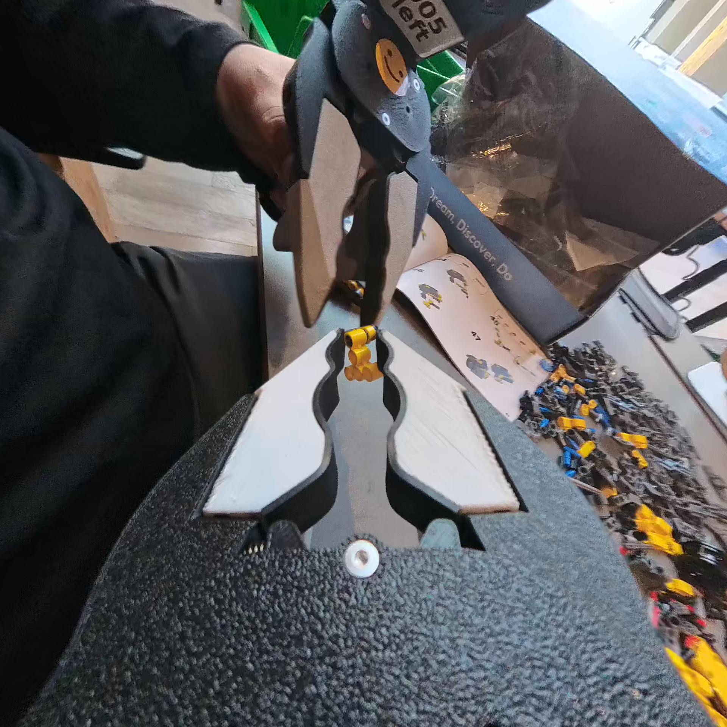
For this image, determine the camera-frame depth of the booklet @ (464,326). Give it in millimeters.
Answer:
310mm
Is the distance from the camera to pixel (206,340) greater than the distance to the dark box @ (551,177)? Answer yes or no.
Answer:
No
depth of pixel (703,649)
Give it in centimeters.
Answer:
22.2cm
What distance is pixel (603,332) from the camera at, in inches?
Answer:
17.1in
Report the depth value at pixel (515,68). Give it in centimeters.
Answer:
31.5cm
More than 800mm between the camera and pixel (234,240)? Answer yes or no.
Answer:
Yes
